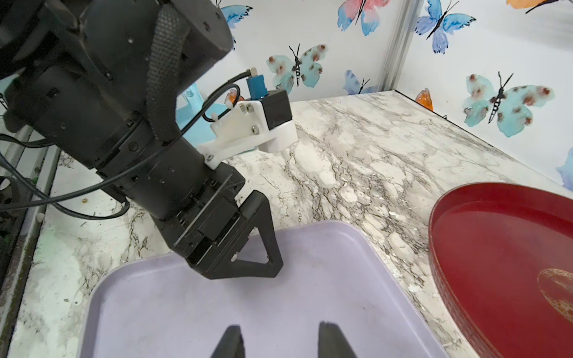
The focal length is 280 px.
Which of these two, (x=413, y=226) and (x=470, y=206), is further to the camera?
(x=470, y=206)

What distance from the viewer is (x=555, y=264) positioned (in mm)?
325

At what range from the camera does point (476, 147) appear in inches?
20.89

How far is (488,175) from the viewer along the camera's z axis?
0.46m

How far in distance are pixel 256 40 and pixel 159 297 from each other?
1.653 ft

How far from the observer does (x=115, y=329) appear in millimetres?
218

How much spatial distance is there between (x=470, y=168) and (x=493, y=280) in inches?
8.79

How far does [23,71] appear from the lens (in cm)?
13.4

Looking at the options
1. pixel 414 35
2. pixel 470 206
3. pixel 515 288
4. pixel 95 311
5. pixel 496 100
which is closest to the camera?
pixel 95 311

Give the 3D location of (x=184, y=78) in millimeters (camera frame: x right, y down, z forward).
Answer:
(-49, -44, 131)

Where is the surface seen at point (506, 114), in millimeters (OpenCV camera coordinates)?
(413, -112, 547)

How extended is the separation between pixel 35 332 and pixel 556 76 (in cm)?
74.4

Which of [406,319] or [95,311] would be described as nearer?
[95,311]

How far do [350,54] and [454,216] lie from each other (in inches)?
18.37

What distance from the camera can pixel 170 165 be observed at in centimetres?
17.9

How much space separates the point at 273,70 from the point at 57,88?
1.782 feet

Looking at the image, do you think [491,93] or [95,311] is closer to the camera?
[95,311]

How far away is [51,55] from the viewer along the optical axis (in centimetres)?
12.8

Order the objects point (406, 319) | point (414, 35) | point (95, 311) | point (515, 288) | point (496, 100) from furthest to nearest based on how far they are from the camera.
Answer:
point (414, 35) > point (496, 100) > point (515, 288) > point (406, 319) > point (95, 311)

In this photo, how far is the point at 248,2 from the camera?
54.1cm

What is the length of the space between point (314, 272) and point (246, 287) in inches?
2.72

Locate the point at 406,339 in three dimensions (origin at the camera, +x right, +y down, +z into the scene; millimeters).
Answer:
(101, 128, 239)

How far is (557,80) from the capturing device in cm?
47.7
